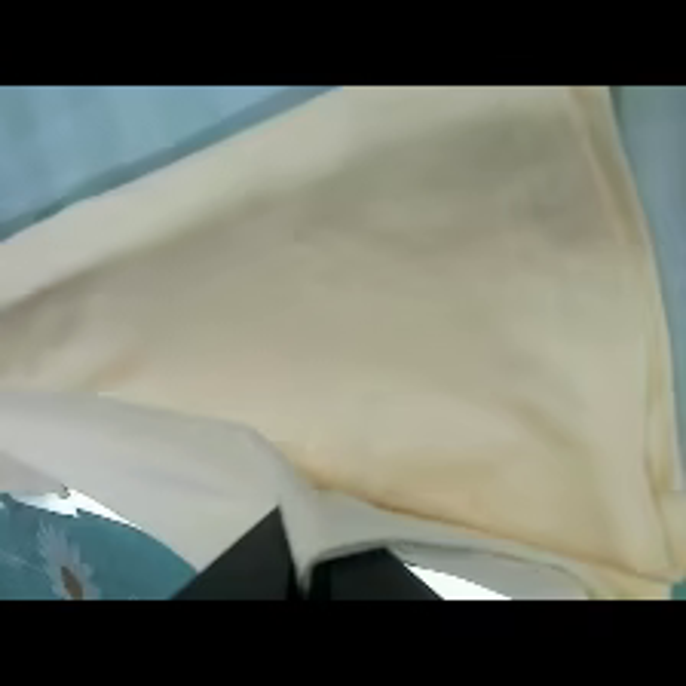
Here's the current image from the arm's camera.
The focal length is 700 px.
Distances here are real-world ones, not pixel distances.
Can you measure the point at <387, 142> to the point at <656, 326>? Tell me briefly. Roughly 10.3 centimeters.
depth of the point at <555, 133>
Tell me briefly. 19.7 centimeters from the camera.
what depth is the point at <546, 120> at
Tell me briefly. The depth is 19.8 centimeters.
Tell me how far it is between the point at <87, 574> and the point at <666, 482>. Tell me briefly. Around 51.3 centimeters.
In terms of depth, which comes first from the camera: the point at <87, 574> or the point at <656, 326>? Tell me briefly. That's the point at <656, 326>.
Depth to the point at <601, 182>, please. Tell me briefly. About 19.3 centimeters.
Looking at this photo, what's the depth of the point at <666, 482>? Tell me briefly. About 21.1 centimeters.
